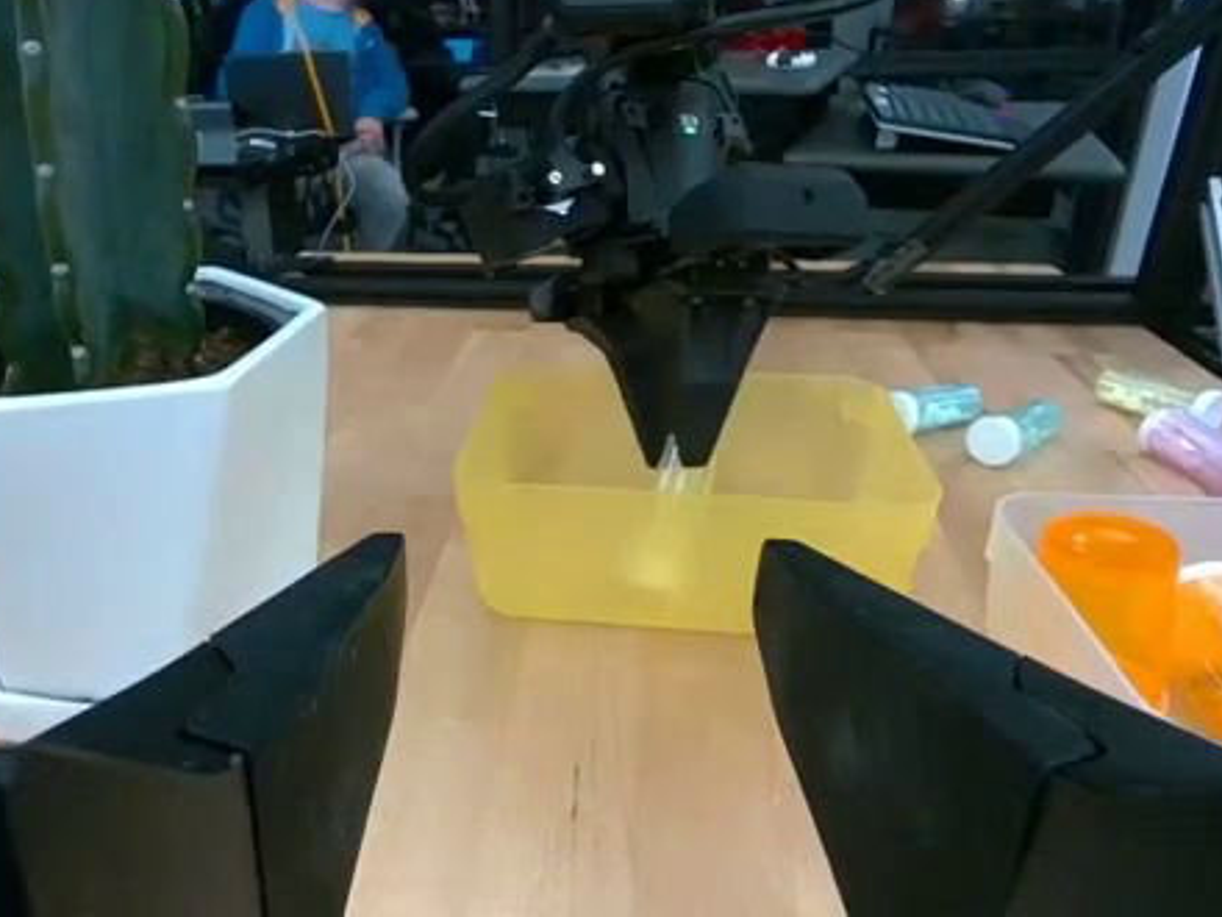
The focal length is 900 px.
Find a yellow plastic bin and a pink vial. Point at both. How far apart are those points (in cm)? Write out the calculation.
Yellow plastic bin: pixel (609, 551), depth ≈ 35.5 cm
Pink vial: pixel (1195, 448), depth ≈ 46.5 cm
Gap across the image ≈ 32.2 cm
Depth gap = 46.5 - 35.5 = 11.0 cm
Straight-line distance = √(gap across the image² + depth gap²) = √(32.2² + 11.0²) = 34.0 cm
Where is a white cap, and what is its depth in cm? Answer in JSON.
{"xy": [998, 443], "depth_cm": 48.2}
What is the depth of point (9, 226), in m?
0.26
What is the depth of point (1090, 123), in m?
0.63
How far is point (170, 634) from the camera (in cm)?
29.3
